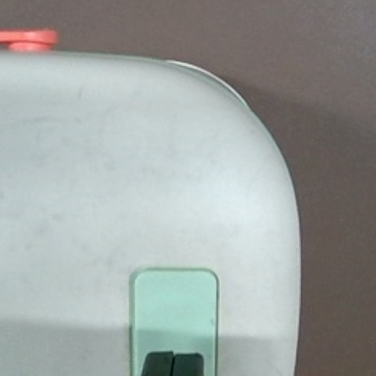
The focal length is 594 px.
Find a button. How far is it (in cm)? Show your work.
Pixel: (177, 307)
Opposite edges: (129, 332), (217, 332)
Apparent span = 217 - 129 = 88 px
Real span ~ 2.5 cm
Depth = focal length * real span / apparent span = 594 * 2.5 / 88 = 16.9 cm
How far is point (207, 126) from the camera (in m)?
0.17
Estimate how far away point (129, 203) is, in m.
0.17
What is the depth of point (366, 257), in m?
0.35
